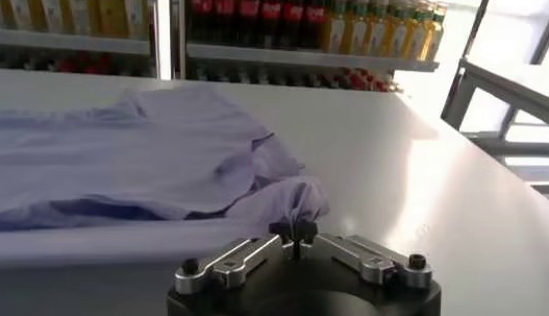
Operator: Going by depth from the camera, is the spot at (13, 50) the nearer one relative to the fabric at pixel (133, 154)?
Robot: nope
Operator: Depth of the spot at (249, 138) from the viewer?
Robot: 40.1 cm.
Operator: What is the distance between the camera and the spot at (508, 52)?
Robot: It's about 203.3 cm away.
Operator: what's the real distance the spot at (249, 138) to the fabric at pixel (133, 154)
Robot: It comes to 12.6 cm.
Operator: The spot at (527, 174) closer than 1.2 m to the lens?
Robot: nope
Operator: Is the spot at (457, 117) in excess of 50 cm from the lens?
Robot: yep
